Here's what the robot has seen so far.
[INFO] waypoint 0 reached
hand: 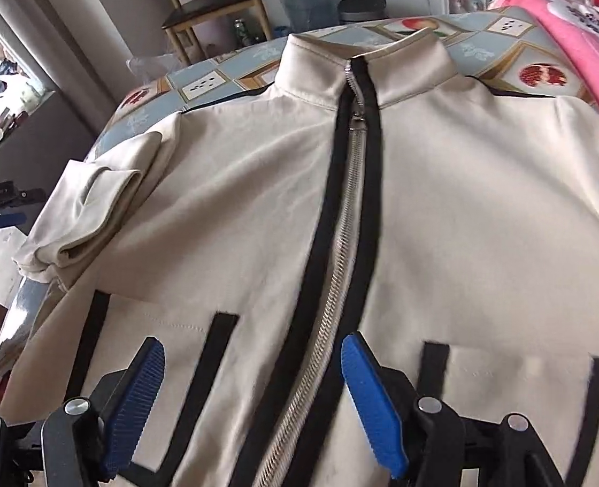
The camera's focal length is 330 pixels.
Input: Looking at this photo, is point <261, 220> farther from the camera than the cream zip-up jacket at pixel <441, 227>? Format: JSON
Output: {"result": true}
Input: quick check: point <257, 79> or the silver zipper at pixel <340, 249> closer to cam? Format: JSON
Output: {"result": "silver zipper at pixel <340, 249>"}
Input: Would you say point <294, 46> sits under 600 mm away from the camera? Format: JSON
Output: {"result": true}
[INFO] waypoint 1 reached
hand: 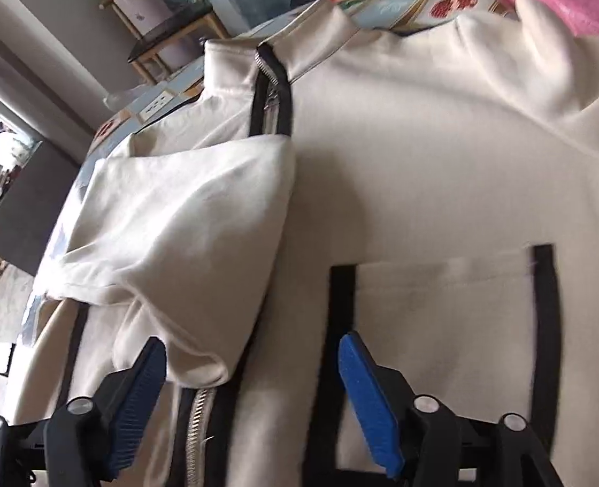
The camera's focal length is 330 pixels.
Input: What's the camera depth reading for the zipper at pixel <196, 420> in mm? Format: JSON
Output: {"result_mm": 153}
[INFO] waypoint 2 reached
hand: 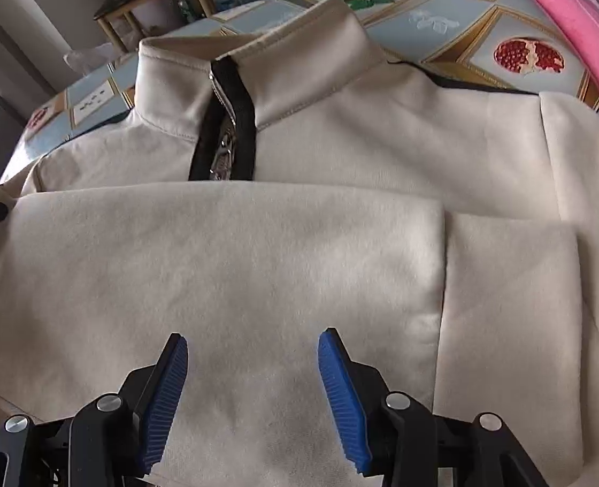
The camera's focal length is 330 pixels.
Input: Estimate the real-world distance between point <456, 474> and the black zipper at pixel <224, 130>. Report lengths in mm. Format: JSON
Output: {"result_mm": 215}
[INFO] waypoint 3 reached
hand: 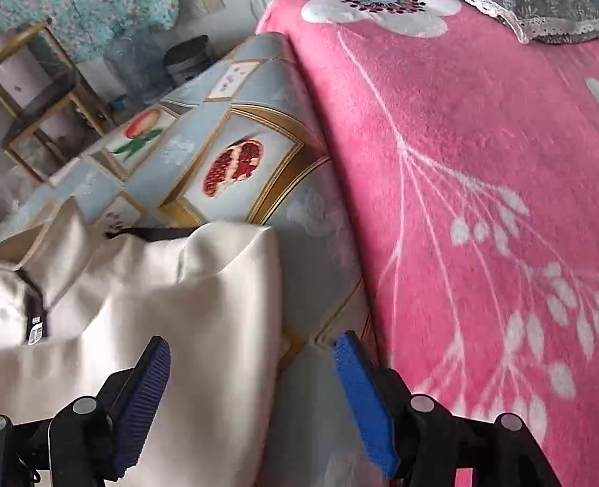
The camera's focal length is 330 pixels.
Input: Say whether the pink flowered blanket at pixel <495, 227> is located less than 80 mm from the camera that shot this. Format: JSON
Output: {"result": false}
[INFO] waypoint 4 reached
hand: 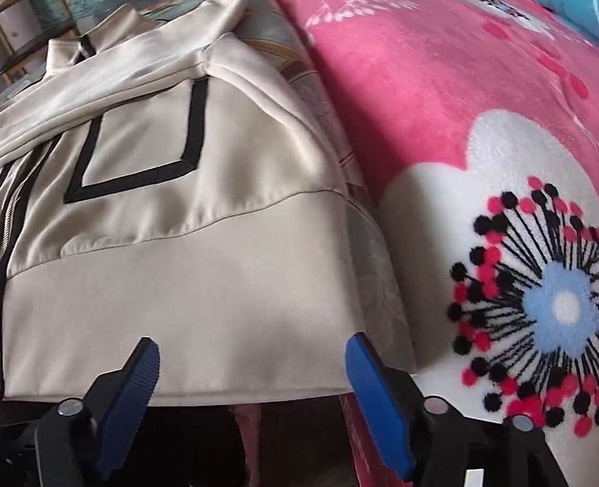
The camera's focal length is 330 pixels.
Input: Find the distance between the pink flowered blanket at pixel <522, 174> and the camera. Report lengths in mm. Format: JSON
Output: {"result_mm": 156}
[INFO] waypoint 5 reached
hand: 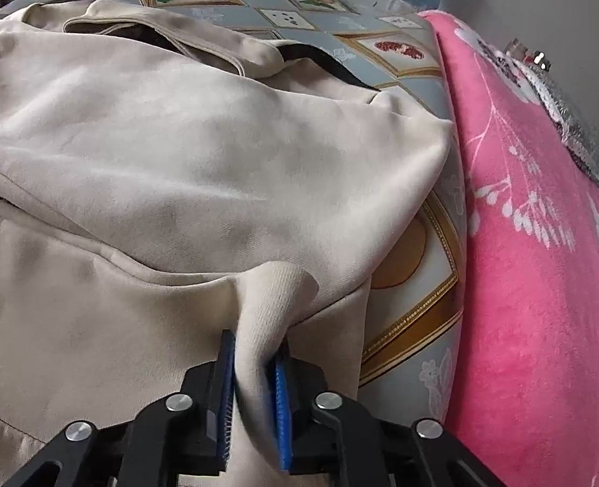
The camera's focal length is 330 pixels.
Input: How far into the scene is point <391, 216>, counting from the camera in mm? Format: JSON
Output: {"result_mm": 167}
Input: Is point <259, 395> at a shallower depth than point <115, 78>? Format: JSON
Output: {"result": true}
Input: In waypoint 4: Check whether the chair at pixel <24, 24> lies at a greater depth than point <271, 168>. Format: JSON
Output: {"result": true}
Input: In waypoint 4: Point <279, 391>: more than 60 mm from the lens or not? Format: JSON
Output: {"result": true}
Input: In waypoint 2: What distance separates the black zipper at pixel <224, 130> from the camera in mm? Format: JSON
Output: {"result_mm": 204}
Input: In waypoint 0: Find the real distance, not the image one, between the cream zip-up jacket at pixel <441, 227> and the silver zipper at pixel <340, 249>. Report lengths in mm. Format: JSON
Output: {"result_mm": 70}
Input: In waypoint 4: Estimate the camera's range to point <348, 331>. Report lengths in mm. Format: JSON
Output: {"result_mm": 134}
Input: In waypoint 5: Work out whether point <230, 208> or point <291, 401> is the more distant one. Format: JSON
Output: {"result": "point <230, 208>"}
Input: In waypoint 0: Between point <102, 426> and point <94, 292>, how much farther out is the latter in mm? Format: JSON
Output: {"result_mm": 158}
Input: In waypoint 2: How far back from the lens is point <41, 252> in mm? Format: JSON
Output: {"result_mm": 178}
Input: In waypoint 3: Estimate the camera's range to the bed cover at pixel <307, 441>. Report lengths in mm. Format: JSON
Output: {"result_mm": 146}
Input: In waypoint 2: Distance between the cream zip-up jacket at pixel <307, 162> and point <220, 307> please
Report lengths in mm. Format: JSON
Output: {"result_mm": 92}
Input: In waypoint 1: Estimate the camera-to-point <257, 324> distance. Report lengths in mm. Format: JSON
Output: {"result_mm": 181}
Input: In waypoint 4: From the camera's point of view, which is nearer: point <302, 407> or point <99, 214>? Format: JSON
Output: {"result": "point <99, 214>"}
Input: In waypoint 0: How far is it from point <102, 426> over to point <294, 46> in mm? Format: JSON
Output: {"result_mm": 338}
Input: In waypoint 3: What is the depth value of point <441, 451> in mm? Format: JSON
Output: {"result_mm": 60}
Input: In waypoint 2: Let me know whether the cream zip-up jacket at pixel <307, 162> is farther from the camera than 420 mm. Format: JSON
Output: {"result": false}
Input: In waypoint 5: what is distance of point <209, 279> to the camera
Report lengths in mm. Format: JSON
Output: {"result_mm": 124}
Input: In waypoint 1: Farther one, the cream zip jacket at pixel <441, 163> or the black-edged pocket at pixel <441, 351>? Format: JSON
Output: {"result": "cream zip jacket"}
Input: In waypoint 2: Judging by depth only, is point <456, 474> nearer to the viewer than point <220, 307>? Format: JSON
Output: {"result": true}
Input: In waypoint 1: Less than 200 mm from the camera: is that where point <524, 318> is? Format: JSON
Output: {"result": true}
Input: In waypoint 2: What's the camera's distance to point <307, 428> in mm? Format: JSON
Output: {"result_mm": 116}
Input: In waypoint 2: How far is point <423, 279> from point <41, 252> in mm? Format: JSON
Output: {"result_mm": 234}
